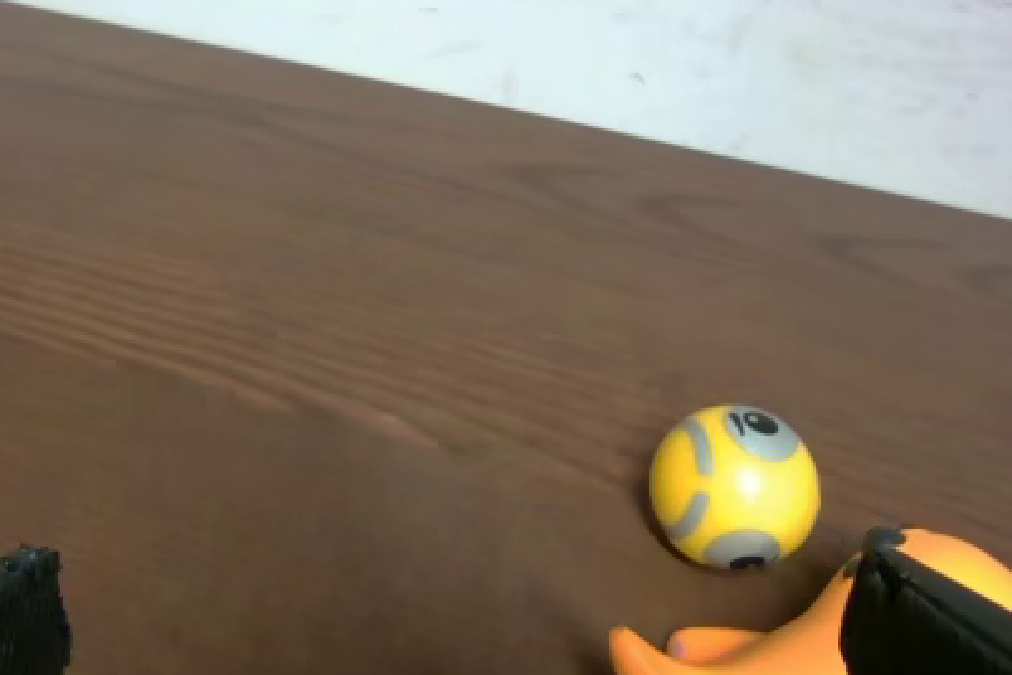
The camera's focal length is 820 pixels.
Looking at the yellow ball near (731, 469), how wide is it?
about 0.056 m

